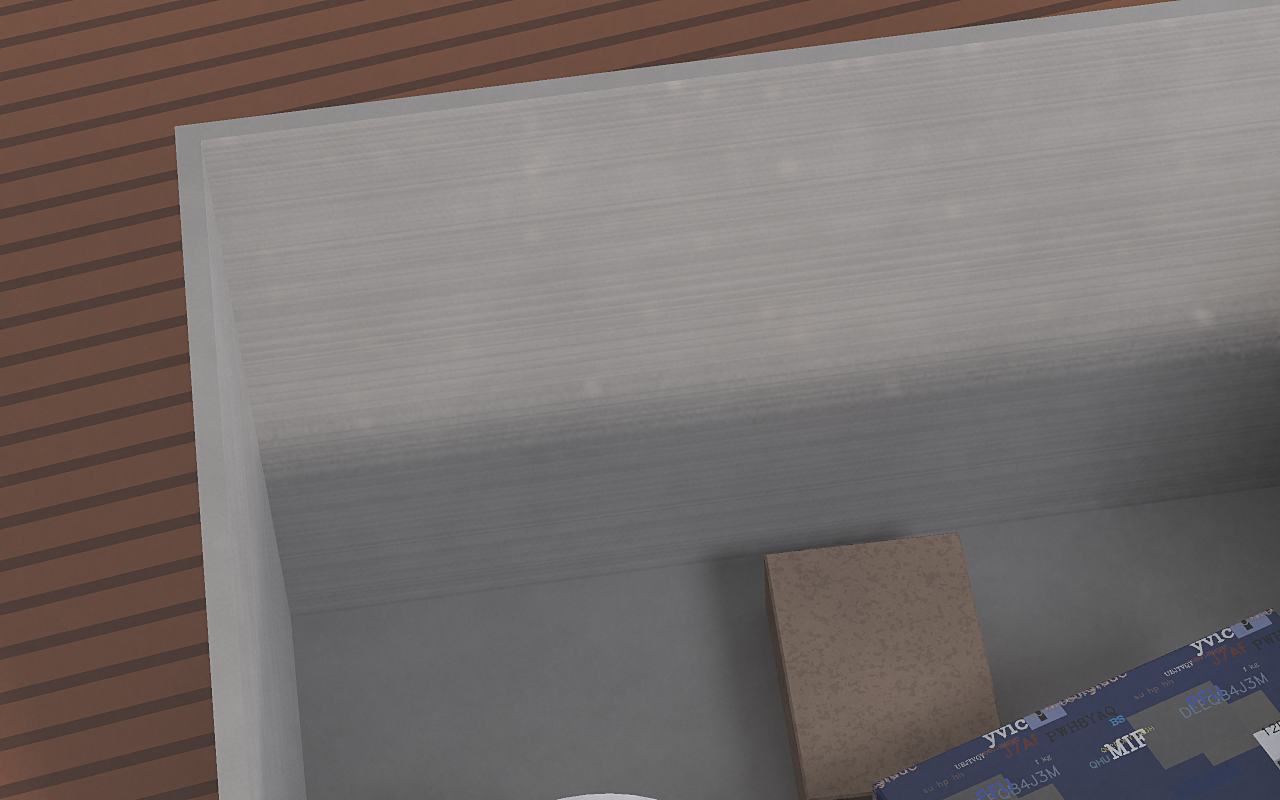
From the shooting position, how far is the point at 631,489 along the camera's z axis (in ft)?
3.844

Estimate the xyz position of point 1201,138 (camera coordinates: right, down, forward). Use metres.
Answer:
(0.169, -0.079, 1.089)

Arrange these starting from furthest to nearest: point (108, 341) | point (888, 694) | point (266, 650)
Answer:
point (108, 341)
point (888, 694)
point (266, 650)

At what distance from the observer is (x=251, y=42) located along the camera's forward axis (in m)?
1.395

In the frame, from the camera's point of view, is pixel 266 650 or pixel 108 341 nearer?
pixel 266 650

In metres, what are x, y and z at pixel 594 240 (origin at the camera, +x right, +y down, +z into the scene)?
(-0.014, -0.048, 1.087)

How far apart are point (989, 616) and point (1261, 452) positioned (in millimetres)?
108

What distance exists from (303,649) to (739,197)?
22.6 centimetres

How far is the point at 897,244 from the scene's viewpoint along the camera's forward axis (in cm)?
110.5

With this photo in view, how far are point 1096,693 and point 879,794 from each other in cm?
7.4

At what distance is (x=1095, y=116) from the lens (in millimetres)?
1077

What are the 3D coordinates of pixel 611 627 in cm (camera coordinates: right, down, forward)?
(-0.9, 7.5, 118.7)

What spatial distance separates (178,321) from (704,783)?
284 millimetres

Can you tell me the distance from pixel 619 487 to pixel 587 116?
164 mm

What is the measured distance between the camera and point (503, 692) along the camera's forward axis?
1170 millimetres

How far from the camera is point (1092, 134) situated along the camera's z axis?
42.59 inches

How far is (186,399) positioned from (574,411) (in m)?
0.189

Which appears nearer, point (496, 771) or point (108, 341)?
point (496, 771)

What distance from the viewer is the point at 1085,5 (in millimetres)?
1387

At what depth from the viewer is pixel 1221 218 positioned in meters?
1.116

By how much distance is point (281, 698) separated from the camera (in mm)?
1077

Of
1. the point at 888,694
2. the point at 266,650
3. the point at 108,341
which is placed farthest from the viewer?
the point at 108,341
